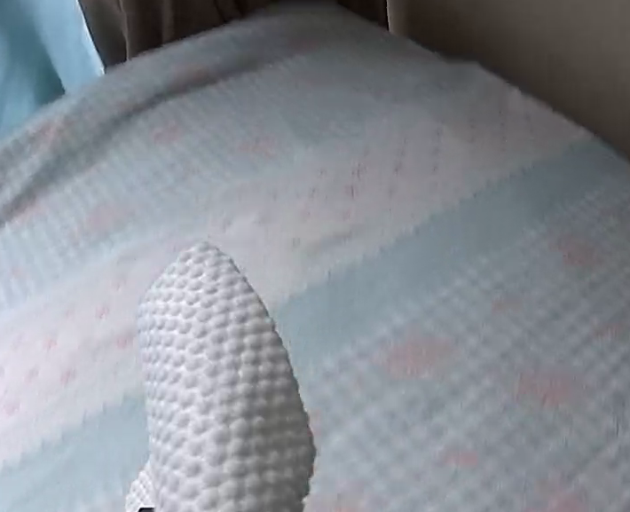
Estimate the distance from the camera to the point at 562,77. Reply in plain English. That's 76.7cm.
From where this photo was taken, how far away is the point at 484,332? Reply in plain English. It's 44.1cm away.
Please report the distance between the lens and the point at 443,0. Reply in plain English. The depth is 89.3cm.
